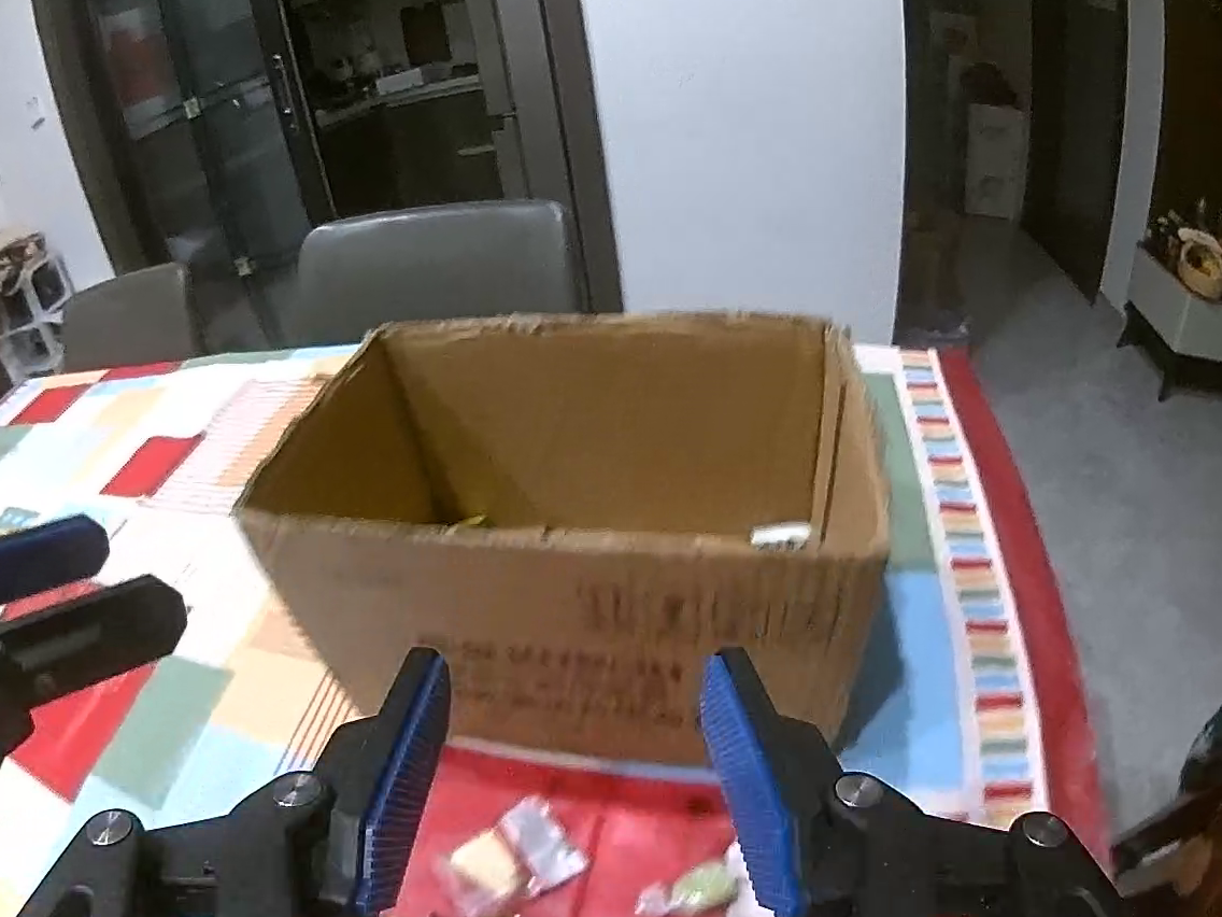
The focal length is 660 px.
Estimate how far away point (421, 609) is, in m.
0.230
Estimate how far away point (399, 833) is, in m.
0.081
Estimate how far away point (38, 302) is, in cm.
157.4
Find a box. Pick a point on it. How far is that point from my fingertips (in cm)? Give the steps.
Where the fingertips would meet: at (581, 667), depth ~ 12.9 cm
Box: at (539, 497), depth ~ 38.1 cm
Forward = object depth - fingertip depth = 38.1 - 12.9 = 25.2 cm
Right of the fingertips ~ -2.2 cm
Down from the fingertips ~ -2.9 cm
Total distance = sqrt(forward**2 + right**2 + down**2) = sqrt(25.2**2 + (-2.2)**2 + (-2.9)**2) = 25.5 cm
